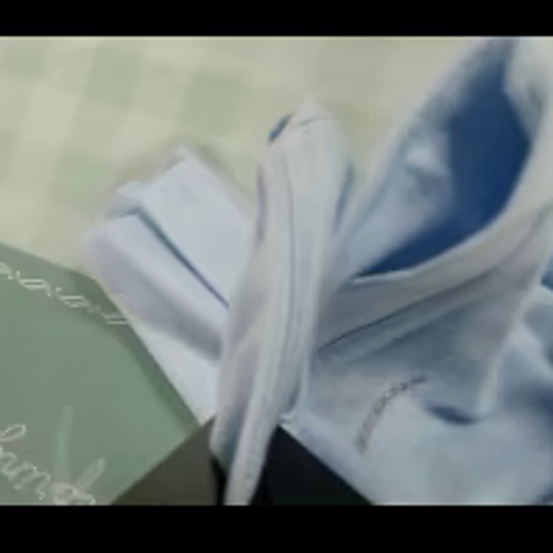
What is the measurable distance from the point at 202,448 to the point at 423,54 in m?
0.314

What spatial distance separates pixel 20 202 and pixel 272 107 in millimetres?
197

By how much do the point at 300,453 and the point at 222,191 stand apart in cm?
27.5

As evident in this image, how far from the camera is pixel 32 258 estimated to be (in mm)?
449

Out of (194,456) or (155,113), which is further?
(155,113)

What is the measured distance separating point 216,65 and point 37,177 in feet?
0.499

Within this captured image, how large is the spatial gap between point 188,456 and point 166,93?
33.8cm

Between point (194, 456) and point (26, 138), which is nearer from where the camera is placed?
point (194, 456)

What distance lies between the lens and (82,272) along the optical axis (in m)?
0.434

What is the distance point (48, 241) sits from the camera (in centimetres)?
45.0

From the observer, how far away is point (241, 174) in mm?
416

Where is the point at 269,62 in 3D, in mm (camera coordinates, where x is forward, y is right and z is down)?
(427, -5, -140)

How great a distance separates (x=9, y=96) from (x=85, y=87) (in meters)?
0.066

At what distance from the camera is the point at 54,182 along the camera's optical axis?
455mm

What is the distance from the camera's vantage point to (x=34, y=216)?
0.456 meters

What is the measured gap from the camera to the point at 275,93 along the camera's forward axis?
421 mm

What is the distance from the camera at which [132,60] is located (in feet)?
1.484

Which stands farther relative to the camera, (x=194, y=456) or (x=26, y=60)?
(x=26, y=60)

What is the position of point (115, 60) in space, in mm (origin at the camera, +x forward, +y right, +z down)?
(455, -114, -154)

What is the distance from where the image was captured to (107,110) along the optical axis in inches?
17.73

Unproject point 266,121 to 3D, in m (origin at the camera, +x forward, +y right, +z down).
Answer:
(0.418, -0.007, -0.100)
